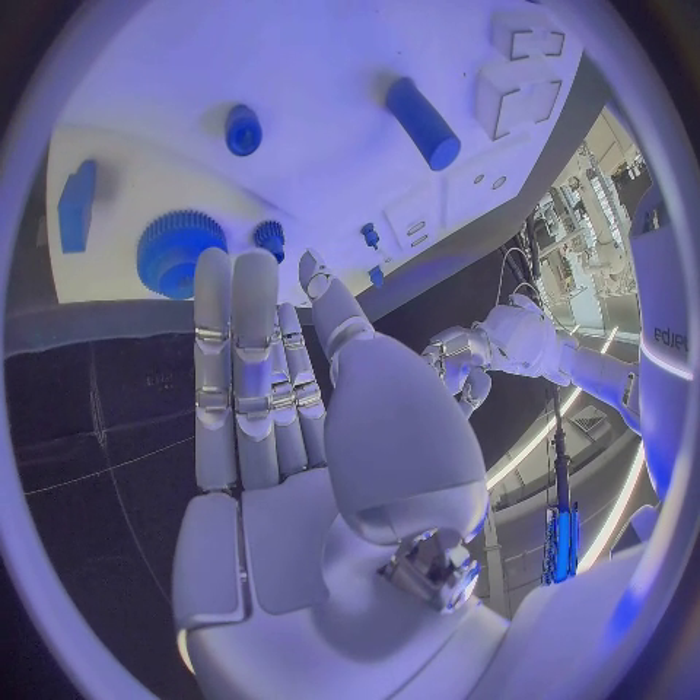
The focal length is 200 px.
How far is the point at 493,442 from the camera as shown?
1023 millimetres

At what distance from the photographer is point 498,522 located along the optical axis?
1901 mm

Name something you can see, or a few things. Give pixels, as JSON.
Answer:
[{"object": "large blue gear", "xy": [178, 253]}, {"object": "small blue gear", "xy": [269, 238]}]
